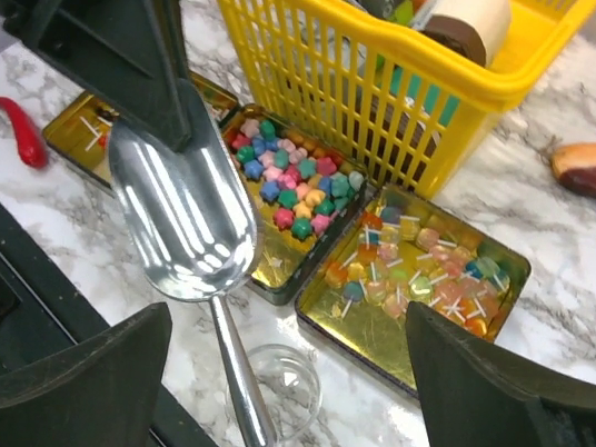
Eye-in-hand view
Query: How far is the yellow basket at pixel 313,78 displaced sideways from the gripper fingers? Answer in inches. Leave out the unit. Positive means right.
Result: 0.7
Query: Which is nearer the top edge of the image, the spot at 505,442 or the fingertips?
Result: the fingertips
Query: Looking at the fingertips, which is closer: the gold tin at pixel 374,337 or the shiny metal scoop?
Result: shiny metal scoop
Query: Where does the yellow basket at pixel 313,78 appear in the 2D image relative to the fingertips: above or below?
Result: above
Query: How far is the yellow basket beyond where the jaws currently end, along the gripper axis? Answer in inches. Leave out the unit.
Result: 12.1
